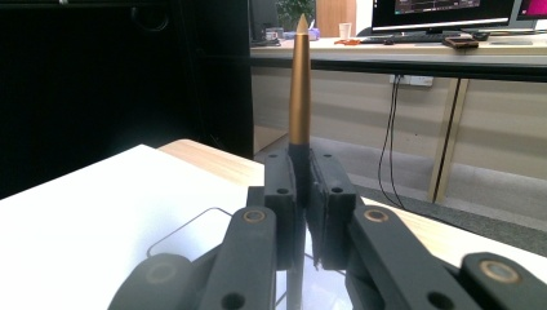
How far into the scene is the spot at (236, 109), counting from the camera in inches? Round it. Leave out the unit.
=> 56
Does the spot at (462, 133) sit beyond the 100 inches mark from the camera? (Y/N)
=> N
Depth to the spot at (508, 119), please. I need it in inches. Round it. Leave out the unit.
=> 43
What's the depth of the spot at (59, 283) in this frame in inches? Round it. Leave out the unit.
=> 11
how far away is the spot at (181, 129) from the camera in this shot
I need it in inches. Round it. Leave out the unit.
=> 65
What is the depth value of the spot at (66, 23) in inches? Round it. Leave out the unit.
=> 44
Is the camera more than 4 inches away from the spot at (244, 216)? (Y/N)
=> N
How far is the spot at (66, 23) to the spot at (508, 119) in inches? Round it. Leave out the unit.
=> 71
